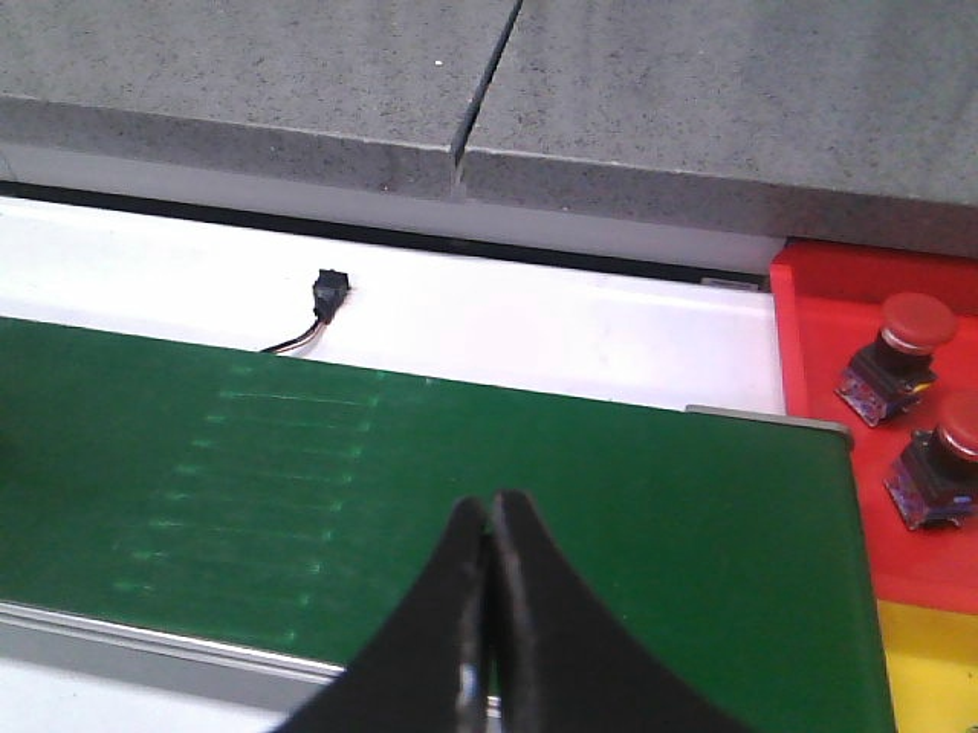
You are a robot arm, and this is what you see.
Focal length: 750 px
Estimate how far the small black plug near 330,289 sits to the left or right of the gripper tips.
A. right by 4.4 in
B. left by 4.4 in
B. left by 4.4 in

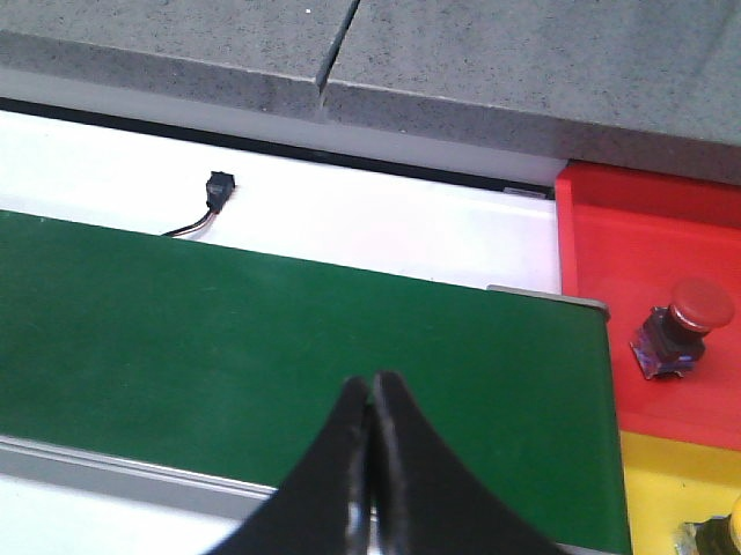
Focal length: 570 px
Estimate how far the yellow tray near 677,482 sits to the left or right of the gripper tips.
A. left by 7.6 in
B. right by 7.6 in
B. right by 7.6 in

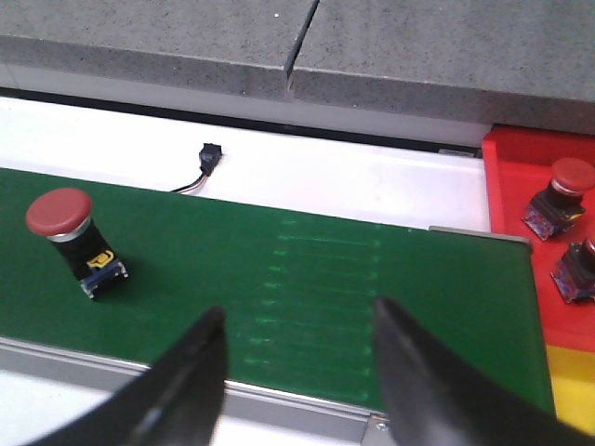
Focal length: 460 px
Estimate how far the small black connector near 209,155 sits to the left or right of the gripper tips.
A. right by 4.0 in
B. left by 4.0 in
B. left by 4.0 in

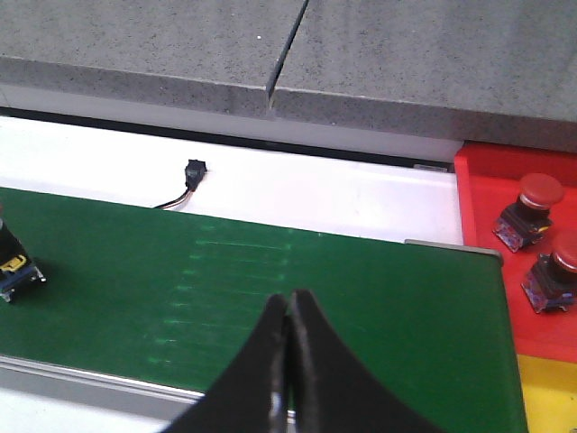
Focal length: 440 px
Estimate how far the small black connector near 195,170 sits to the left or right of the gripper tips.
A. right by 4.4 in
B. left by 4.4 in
B. left by 4.4 in

